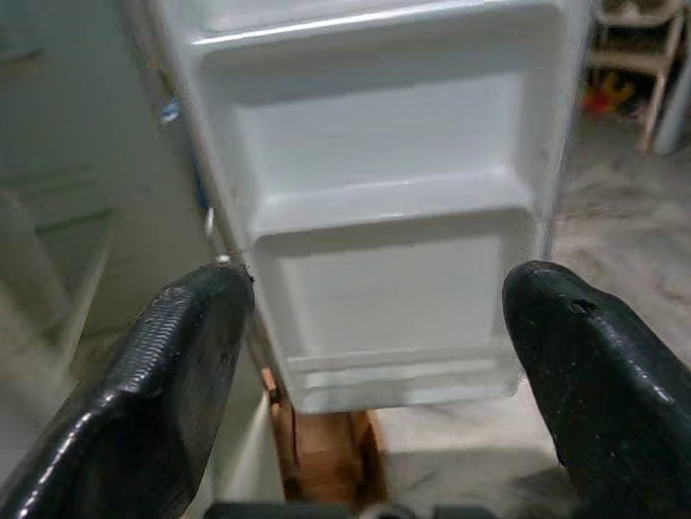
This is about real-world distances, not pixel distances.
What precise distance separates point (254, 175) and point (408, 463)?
68.7 centimetres

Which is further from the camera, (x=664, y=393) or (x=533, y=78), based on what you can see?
(x=533, y=78)

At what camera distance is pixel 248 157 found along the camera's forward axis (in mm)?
479

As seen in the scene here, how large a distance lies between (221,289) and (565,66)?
414mm

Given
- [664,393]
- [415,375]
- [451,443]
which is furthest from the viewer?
[451,443]

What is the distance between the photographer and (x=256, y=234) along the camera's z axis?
0.502 m

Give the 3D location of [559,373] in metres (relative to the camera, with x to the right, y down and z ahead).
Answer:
(0.039, 0.021, 0.080)

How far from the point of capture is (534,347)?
90 millimetres

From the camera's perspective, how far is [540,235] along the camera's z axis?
47.7 cm

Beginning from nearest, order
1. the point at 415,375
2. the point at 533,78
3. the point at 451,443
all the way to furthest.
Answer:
the point at 533,78, the point at 415,375, the point at 451,443

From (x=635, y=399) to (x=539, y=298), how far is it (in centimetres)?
2.8

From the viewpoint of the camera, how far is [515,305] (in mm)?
96

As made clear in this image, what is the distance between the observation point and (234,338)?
0.287 ft

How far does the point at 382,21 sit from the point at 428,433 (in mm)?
811

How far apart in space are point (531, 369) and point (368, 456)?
83.5 centimetres

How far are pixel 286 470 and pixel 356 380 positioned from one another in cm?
26.7

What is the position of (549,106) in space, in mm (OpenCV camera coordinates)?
(191, -145, 416)

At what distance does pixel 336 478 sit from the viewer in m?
0.815

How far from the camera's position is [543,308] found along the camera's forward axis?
8.5cm

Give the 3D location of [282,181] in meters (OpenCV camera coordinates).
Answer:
(-0.075, -0.088, 0.499)

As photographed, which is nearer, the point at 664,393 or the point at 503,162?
the point at 664,393

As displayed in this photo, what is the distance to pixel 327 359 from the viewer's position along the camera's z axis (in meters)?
0.661
